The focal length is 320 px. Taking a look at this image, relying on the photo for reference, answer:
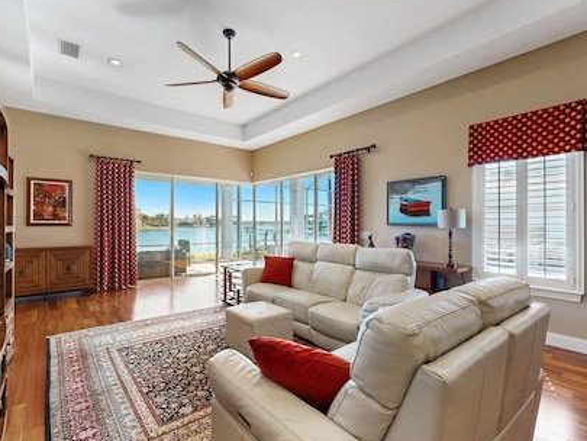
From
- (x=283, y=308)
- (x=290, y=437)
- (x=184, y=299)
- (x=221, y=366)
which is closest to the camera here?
(x=290, y=437)

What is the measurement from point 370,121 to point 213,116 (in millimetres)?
2938

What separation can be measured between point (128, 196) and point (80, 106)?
5.55 ft

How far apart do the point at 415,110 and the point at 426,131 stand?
35cm

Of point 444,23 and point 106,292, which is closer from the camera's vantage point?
point 444,23

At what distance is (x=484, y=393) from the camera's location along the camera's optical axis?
3.77 feet

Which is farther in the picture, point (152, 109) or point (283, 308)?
point (152, 109)

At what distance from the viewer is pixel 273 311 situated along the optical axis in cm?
280

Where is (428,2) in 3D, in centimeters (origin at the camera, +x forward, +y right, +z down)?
(314, 122, -202)

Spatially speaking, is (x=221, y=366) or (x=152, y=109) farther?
(x=152, y=109)

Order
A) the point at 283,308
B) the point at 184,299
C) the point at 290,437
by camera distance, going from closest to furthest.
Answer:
the point at 290,437
the point at 283,308
the point at 184,299

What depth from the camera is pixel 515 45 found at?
348 cm

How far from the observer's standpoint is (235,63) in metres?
4.10

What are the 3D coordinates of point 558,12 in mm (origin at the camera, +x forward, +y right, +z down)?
(2967, 2196, -1751)

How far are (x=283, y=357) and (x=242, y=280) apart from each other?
2844 millimetres

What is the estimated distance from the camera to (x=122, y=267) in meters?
5.53

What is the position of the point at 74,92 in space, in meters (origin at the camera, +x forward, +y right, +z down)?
(4.60, -3.37, -1.96)

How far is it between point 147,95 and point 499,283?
526 centimetres

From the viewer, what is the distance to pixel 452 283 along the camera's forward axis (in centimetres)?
421

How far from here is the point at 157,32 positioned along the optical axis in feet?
11.0

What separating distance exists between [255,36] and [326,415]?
3675 millimetres

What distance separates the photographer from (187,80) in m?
4.48

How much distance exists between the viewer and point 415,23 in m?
3.48
